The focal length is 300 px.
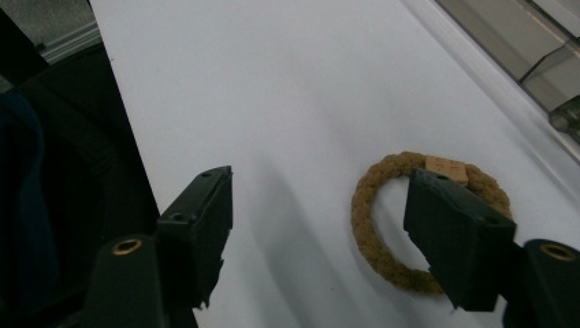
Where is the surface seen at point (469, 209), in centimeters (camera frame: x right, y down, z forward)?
(4.2, 1.0, 6.8)

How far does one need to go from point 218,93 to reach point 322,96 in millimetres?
53

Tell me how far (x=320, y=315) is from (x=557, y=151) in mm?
114

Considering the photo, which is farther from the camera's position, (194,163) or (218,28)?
(218,28)

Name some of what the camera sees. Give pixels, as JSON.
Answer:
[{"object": "brown rope ring", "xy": [365, 215]}]

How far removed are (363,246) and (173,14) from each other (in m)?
0.166

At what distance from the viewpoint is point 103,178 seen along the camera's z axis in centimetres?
24.1

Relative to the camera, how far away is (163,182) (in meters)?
0.139

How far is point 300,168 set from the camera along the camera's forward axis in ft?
0.432

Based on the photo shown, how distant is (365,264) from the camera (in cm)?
11.5

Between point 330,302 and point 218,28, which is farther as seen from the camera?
point 218,28

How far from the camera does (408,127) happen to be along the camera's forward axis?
5.13 inches

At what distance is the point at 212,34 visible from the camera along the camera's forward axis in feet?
0.540

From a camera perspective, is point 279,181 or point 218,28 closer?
point 279,181

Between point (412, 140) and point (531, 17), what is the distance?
0.279 ft

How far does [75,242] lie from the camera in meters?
0.224

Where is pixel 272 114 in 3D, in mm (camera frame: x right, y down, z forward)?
(-8, -24, 143)

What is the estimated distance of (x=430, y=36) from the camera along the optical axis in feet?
0.471
